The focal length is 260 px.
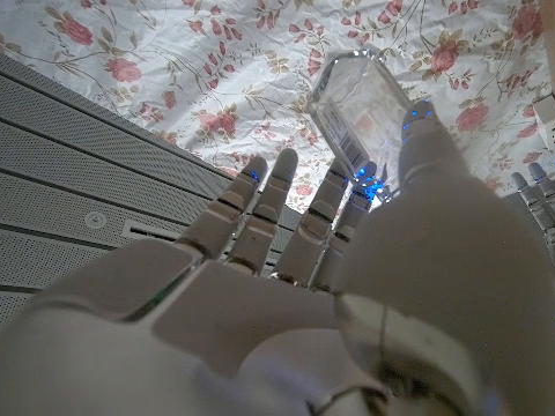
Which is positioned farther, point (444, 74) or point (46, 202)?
point (46, 202)

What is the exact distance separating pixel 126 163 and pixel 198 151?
847mm

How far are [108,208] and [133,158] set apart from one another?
28.3cm

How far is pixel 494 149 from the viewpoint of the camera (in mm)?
748

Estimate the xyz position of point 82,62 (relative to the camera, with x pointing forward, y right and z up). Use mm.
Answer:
(637, -411, 288)

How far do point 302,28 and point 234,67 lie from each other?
170mm

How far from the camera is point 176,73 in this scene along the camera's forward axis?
0.64m

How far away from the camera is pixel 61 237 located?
1245mm

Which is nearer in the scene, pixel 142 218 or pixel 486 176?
pixel 486 176

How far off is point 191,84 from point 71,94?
1.15 metres

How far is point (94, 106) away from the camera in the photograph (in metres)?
1.49

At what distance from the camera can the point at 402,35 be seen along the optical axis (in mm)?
496

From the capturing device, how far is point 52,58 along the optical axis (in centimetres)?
63.7

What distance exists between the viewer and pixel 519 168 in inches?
30.38

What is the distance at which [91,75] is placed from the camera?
2.162 feet

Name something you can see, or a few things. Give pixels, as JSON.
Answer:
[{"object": "clear glass salt shaker", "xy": [360, 106]}]

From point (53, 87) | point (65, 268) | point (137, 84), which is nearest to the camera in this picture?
point (137, 84)

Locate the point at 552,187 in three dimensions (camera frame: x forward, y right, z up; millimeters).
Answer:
(327, 410, 29)
